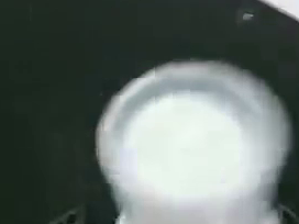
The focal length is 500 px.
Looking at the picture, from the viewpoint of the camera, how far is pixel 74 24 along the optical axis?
322 millimetres

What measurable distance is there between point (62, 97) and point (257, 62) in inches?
4.95

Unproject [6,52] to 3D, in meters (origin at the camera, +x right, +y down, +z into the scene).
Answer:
(-0.084, -0.035, 0.294)

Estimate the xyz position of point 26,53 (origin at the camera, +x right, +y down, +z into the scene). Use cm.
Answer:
(-7.2, -3.4, 29.5)

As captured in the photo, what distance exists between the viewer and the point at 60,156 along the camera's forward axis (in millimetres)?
238

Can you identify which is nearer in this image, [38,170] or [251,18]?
[38,170]

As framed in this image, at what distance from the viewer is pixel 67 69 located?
28.8 centimetres

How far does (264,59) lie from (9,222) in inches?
7.45

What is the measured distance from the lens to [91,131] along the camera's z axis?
0.830 ft

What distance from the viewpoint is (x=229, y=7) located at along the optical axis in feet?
1.181

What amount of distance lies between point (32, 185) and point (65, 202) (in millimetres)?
18

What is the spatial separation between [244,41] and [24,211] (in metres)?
0.188

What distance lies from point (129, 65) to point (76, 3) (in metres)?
0.073

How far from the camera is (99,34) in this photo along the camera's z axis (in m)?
0.318

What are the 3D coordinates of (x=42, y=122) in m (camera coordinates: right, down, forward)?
(-0.055, 0.005, 0.254)

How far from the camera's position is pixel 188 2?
14.15 inches

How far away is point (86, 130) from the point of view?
0.253 metres

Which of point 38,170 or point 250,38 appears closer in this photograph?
point 38,170

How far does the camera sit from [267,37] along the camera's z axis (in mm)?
336
